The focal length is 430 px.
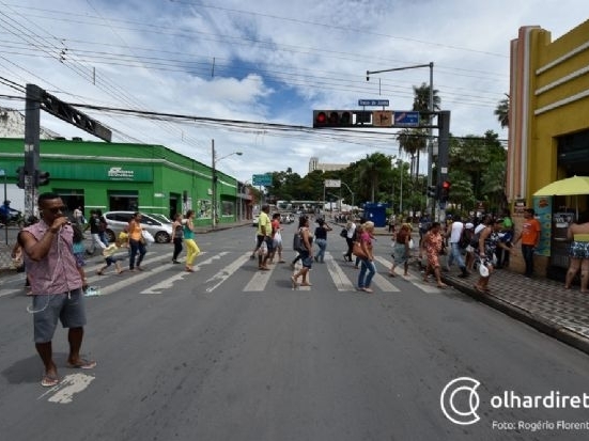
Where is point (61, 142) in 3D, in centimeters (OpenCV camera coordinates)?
(-1730, -579, 3146)

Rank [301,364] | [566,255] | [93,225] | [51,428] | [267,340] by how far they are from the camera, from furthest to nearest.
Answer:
[93,225]
[566,255]
[267,340]
[301,364]
[51,428]

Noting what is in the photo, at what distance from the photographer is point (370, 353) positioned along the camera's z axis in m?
4.88

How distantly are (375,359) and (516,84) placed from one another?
34.3 feet

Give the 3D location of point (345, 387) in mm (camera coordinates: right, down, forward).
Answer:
(471, 1531, 3922)

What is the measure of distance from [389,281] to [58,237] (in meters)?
7.96

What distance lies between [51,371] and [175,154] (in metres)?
33.6

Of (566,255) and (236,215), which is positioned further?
(236,215)

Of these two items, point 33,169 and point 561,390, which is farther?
point 33,169

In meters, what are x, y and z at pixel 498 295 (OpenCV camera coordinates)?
(3.90, 1.43, 8.20)

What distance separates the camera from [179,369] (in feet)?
14.1

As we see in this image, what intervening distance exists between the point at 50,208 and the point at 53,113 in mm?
13685

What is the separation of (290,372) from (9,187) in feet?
112

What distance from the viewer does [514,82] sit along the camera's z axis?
12071mm

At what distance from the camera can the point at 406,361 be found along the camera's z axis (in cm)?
464

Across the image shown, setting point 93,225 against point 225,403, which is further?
point 93,225

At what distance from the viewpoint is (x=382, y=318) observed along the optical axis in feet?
21.6

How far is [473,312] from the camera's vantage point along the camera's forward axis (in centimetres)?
725

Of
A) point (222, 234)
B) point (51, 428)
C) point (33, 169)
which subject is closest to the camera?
point (51, 428)

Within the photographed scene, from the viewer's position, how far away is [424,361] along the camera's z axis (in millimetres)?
4649

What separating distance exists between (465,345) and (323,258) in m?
9.66

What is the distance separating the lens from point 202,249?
18939mm

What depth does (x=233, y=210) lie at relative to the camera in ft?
200
